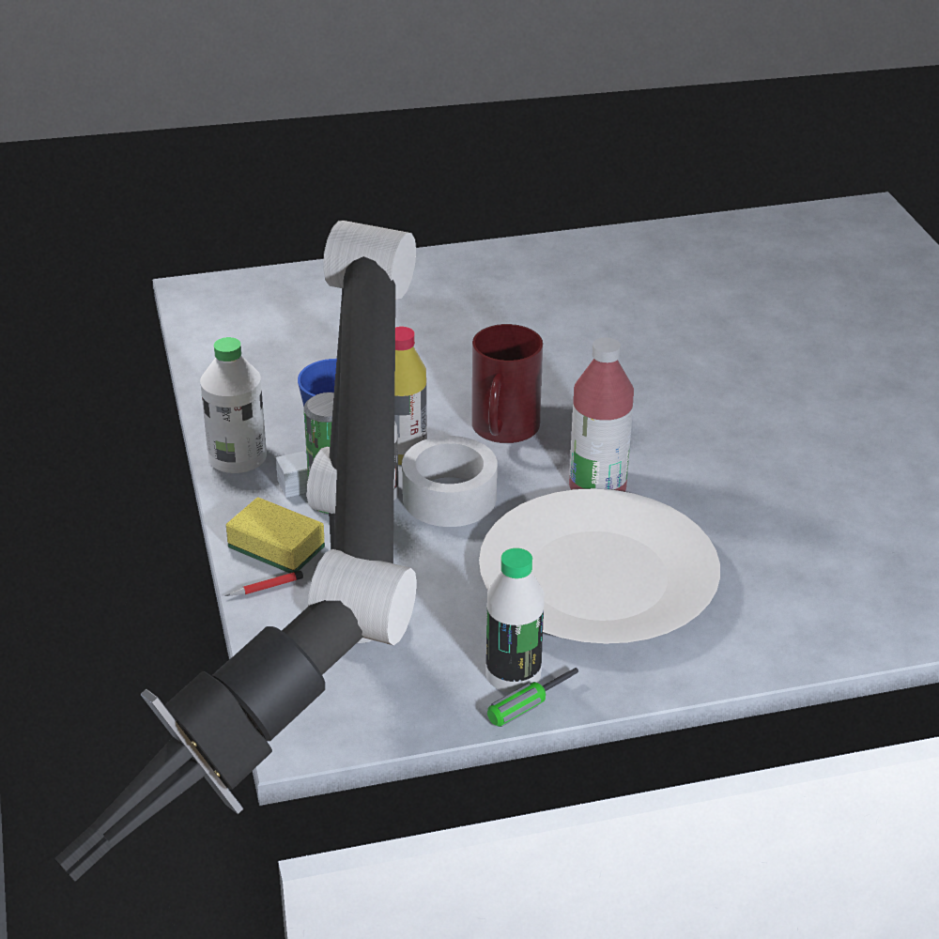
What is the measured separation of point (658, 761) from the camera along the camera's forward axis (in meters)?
2.802

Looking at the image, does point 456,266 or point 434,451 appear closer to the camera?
point 434,451

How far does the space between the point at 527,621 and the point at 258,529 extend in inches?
14.00

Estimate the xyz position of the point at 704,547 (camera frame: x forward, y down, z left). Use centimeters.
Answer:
(185.4, 8.4, -25.2)

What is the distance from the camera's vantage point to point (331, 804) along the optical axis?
2.723 meters

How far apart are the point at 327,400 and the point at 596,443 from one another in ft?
0.979

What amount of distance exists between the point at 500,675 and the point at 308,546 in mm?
281

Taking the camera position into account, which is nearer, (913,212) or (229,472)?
(229,472)

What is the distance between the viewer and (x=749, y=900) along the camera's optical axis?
56.57 inches

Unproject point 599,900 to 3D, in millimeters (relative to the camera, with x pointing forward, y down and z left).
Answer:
(1387, 345, -104)

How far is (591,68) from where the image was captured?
15.747 feet

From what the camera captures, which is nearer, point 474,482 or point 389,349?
point 389,349

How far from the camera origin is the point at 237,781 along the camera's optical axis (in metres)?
1.309

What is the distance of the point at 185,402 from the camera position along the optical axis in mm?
2101

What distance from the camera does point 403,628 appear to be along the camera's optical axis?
137.3cm

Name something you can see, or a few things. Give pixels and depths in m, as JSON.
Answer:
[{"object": "plate", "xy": [608, 563], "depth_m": 1.855}, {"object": "bottle", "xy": [233, 410], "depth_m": 1.936}]

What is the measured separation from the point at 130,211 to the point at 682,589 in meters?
2.786

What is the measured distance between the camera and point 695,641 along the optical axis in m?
1.763
